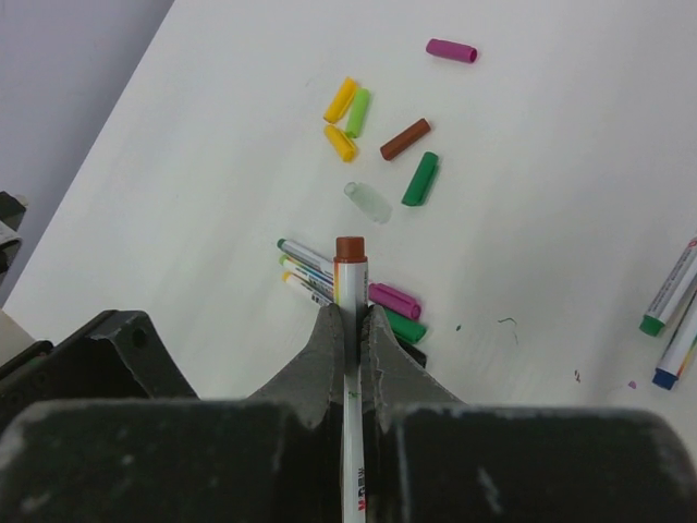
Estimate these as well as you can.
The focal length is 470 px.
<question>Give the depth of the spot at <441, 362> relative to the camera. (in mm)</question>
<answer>The depth is 294 mm.</answer>
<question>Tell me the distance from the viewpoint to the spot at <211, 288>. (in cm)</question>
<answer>It's about 42.7 cm away.</answer>
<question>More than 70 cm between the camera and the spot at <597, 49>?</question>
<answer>no</answer>
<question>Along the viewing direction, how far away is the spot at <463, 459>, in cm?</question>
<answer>Depth: 3.2 cm.</answer>
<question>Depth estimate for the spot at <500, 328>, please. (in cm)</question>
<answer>About 28.2 cm.</answer>
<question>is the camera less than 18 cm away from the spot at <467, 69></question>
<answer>no</answer>
